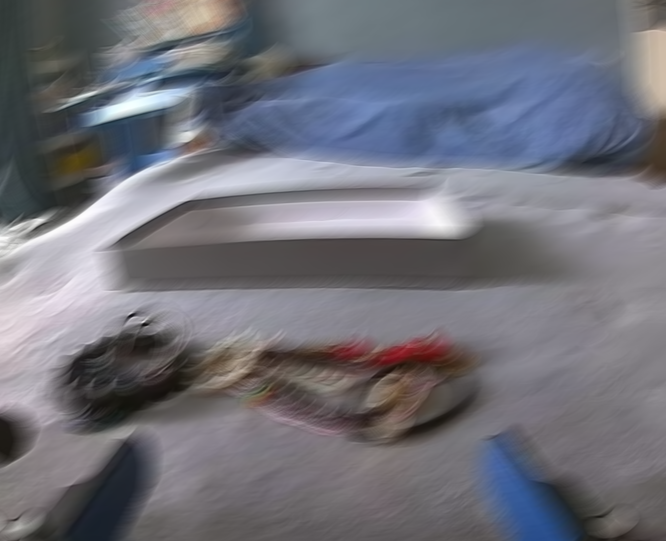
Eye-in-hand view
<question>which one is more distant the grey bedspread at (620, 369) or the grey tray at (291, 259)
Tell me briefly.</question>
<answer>The grey tray.</answer>
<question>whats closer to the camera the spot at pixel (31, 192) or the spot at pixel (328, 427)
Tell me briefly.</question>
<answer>Should be the spot at pixel (328, 427).</answer>
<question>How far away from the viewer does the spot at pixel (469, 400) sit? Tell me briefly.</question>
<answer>Maybe 17.3 cm.</answer>
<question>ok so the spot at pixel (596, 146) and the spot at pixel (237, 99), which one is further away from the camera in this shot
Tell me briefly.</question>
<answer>the spot at pixel (237, 99)</answer>
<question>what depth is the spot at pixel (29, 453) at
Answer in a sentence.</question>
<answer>It's about 13.7 cm away.</answer>
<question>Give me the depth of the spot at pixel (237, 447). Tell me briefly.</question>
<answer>Around 15.1 cm.</answer>
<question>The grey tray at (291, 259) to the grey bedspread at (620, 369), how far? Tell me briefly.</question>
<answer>Straight line: 22.7 cm.</answer>
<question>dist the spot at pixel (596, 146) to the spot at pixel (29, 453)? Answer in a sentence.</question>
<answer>They're about 117.2 cm apart.</answer>
